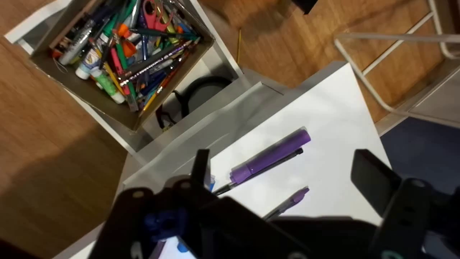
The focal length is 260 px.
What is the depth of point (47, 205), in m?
1.098
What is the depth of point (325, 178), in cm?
40.2
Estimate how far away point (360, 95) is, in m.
0.358
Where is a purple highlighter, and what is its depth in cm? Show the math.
Location: (271, 154)
Edges: (230, 180), (307, 133)
Apparent size = sqrt((307 - 230)**2 + (180 - 133)**2) = 90 px
True size ~ 12.1 cm
Distance = focal length * true size / apparent size = 260 * 12.1 / 90 = 35.0 cm
